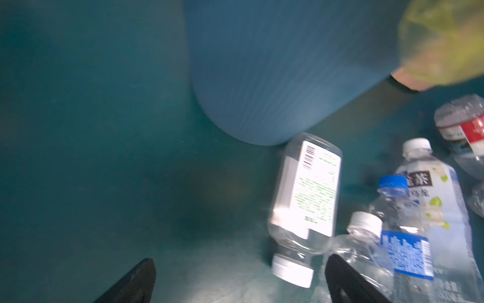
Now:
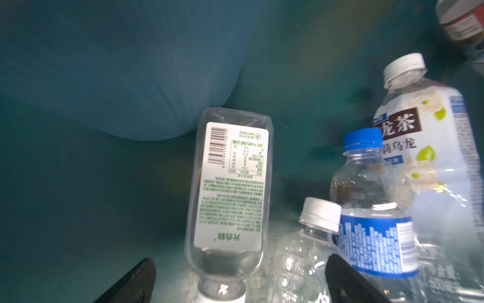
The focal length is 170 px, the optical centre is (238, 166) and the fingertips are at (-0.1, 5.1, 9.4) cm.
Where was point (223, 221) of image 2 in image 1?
[308, 209]
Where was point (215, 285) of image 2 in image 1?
[296, 253]
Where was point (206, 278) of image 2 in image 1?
[290, 247]
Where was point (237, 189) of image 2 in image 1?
[318, 189]
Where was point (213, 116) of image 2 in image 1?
[307, 138]
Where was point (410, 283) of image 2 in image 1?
[430, 285]
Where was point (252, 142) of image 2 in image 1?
[330, 162]
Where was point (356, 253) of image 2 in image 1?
[391, 258]
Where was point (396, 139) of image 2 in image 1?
[414, 188]
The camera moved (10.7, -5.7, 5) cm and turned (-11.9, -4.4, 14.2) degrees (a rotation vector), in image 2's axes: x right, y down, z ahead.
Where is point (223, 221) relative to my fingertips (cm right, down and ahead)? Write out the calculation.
In image 1: (308, 209)
Lens distortion: small
Corrected for the turn = (308, 209) rotated by (11.9, 4.4, -14.2) degrees = (326, 154)
Shift in x = 326 − 223 = 103 px
Pixels from centre = 326 − 238 = 88 px
Depth = (focal length × move right − pixels from centre × move ahead) ÷ shift = (170 × 10.7 − 88 × 5) ÷ 103 = (1819 − 440) ÷ 103 = 1379 ÷ 103 = 13.4 cm
Right of the camera ≈ -1.2 cm
Down from the camera ≈ 4.1 cm
Offset = (right, down, depth) − fingertips = (-1.2, 4.1, 13.4) − (-0.1, 5.1, 9.4) = (-1.1, -1.0, 4.0) cm
Would the fingertips close on that exact spot? no
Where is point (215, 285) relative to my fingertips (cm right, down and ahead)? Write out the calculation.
In image 1: (296, 253)
Lens distortion: small
Corrected for the turn = (296, 253) rotated by (11.9, 4.4, -14.2) degrees = (321, 197)
Shift in x = 321 − 215 = 106 px
Pixels from centre = 321 − 238 = 83 px
Depth = (focal length × move right − pixels from centre × move ahead) ÷ shift = (170 × 10.7 − 83 × 5) ÷ 106 = (1819 − 415) ÷ 106 = 1404 ÷ 106 = 13.2 cm
Right of the camera ≈ -1.8 cm
Down from the camera ≈ 8.6 cm
Offset = (right, down, depth) − fingertips = (-1.8, 8.6, 13.2) − (-0.1, 5.1, 9.4) = (-1.7, 3.5, 3.8) cm
Would the fingertips close on that exact spot? no
